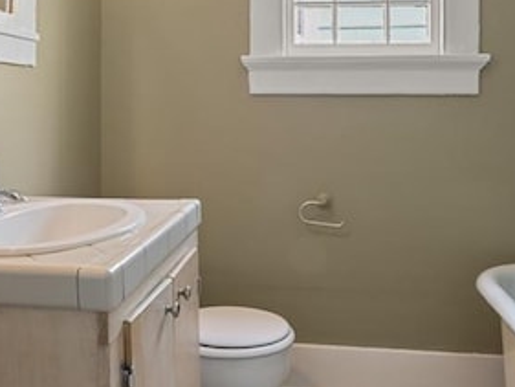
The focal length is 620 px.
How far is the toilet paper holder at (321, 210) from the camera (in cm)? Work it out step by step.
Edge pixels: (299, 221), (345, 221)
True size ~ 18.3 cm
Apparent size = 345 - 299 = 46 px
Depth = focal length * true size / apparent size = 620 * 18.3 / 46 = 246.7 cm
